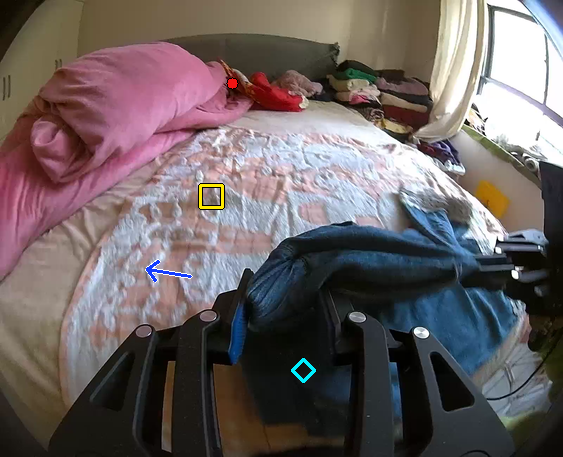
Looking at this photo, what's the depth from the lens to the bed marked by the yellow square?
about 31.6 cm

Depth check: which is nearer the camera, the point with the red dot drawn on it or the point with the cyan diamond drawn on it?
the point with the cyan diamond drawn on it

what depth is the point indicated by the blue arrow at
about 22.1 cm

